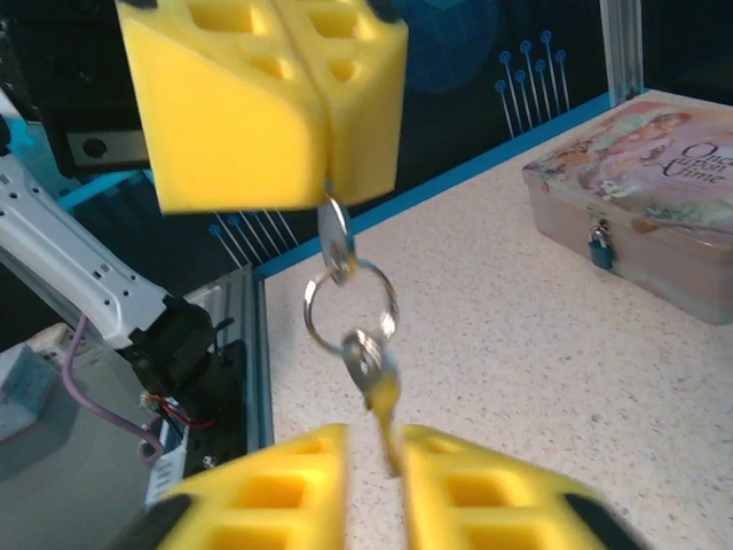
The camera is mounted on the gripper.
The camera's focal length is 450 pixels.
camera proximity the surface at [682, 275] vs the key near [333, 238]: key near [333, 238]
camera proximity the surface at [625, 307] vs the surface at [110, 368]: surface at [625, 307]
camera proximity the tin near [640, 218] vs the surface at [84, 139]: surface at [84, 139]
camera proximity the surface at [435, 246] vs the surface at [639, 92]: surface at [435, 246]
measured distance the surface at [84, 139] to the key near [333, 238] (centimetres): 9.8
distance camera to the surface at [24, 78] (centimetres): 10.9
